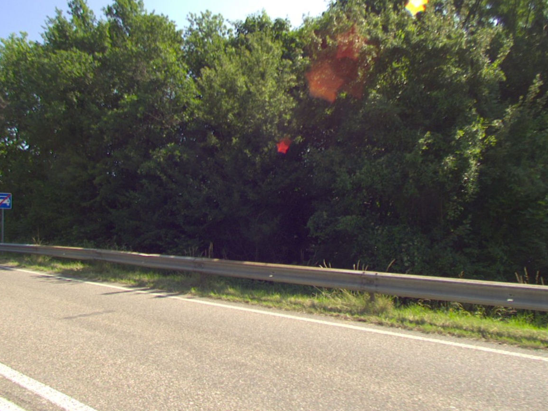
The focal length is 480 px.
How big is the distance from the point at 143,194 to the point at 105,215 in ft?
9.78

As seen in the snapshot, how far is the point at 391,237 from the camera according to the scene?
1245 centimetres

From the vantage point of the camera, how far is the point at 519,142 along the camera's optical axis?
1365 centimetres

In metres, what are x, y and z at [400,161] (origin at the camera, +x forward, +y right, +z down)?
(12.85, 3.29, -1.12)

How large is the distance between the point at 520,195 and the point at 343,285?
6870mm

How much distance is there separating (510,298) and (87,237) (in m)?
16.8

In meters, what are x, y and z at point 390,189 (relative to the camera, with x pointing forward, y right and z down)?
(12.43, 2.95, -0.40)

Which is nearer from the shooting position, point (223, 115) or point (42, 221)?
point (223, 115)

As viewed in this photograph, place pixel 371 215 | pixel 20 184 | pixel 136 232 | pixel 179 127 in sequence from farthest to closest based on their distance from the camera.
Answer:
pixel 20 184
pixel 179 127
pixel 136 232
pixel 371 215

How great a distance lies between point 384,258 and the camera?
12.3 metres

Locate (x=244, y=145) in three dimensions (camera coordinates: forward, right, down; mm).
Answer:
(15841, -986, -1943)

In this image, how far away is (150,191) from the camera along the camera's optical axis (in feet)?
56.2

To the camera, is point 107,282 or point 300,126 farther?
point 300,126

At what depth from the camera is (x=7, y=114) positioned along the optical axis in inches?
969

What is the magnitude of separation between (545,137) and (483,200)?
225cm

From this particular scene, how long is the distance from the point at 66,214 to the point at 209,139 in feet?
26.2

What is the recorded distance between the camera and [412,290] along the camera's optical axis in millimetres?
7322

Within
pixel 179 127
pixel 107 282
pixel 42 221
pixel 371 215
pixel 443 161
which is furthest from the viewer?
pixel 42 221

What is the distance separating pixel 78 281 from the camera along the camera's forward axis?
36.4ft

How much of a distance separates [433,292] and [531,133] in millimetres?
8568

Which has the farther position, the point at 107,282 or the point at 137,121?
the point at 137,121

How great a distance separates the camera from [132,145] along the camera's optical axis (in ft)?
69.6

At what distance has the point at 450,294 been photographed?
6950 millimetres
